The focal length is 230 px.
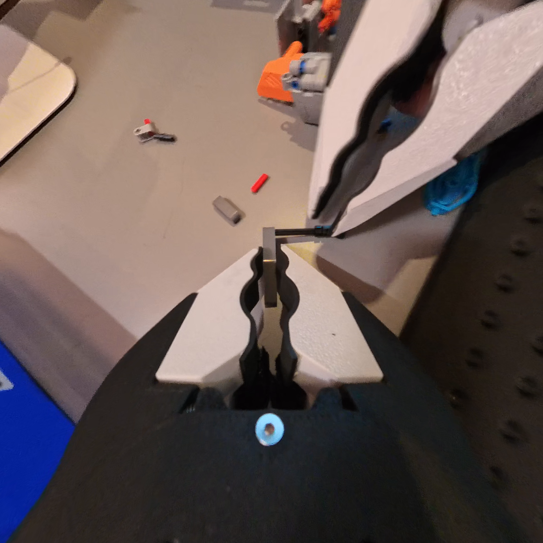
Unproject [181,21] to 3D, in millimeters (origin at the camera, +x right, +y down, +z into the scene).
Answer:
(-88, -244, 222)

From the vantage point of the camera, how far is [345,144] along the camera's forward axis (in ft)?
0.355

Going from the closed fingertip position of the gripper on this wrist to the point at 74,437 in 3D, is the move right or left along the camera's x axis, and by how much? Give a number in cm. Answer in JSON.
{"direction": "left", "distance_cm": 4.5}

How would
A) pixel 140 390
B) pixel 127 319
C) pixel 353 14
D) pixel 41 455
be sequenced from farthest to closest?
pixel 127 319 → pixel 41 455 → pixel 353 14 → pixel 140 390

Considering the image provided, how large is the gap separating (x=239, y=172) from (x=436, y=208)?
138mm

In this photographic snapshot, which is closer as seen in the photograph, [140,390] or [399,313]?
[140,390]

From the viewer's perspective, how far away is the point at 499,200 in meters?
0.131

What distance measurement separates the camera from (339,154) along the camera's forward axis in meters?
0.112

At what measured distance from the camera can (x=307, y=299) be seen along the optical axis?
90 millimetres

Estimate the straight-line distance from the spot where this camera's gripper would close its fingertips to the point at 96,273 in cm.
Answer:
13.1

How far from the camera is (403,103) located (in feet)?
0.407

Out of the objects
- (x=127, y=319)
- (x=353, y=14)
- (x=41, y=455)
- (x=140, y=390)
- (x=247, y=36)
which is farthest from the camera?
(x=247, y=36)

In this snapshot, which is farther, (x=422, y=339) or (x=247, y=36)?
(x=247, y=36)

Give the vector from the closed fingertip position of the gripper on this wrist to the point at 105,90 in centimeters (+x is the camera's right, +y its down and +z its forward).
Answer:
(-15.3, -15.2, 5.9)

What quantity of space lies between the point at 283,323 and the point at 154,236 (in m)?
0.114

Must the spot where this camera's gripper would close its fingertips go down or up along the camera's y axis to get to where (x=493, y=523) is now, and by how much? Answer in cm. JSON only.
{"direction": "down", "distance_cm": 6.0}

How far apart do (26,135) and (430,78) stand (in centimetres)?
31.0

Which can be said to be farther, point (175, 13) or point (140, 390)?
point (175, 13)

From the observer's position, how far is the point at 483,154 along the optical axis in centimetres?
15.5

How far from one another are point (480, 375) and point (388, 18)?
6.21 inches

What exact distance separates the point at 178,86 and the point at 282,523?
0.278m

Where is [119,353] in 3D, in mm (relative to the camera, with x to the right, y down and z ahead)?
(-101, 54, 151)

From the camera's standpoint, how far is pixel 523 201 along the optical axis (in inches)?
5.02

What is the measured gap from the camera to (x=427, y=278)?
14.2 cm

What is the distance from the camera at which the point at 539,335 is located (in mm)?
111

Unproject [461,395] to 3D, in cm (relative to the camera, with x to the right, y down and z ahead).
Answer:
(9.1, 5.9, 10.9)

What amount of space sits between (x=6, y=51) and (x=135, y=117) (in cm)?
18.1
